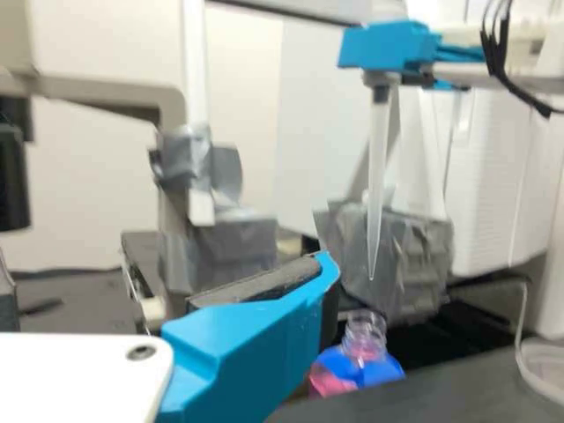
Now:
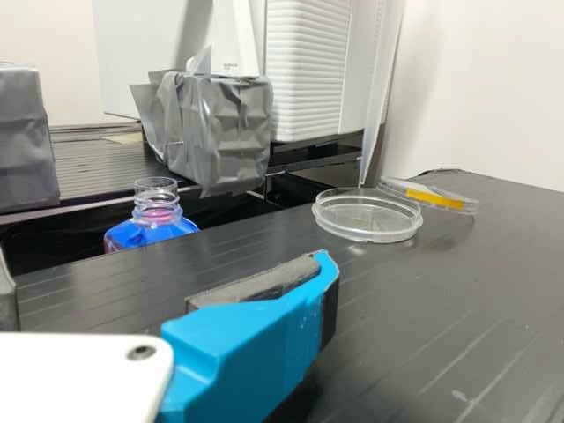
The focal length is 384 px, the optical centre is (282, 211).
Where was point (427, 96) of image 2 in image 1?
out of view
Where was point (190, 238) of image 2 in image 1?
[402, 380]
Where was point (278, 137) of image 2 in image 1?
[453, 270]
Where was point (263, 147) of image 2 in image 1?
[440, 279]
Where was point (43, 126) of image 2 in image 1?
[274, 259]
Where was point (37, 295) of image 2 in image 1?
out of view
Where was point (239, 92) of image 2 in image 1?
[426, 232]
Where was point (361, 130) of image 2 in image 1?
[527, 262]
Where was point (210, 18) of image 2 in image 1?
[390, 161]
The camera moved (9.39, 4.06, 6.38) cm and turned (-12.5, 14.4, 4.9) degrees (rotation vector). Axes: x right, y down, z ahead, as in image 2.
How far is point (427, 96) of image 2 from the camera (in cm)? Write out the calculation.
In image 1: out of view, so can't triangulate
Estimated depth ≈ 67.5 cm
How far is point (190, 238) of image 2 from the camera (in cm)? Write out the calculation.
In image 1: (402, 380)
Lens distortion: small
Corrected for the turn = (402, 380) rotated by (12.5, -14.4, -4.9) degrees = (306, 276)
Disparity in x = 306 - 190 = 116 px
Pixels from centre = 306 - 282 = 24 px
Depth = (focal length × move right - pixels from centre × move ahead) / disparity = (384 × 9.39 - 24 × 6.38) / 116 = (3605.76 - 153.12) / 116 = 3452.64 / 116 = 29.8 cm
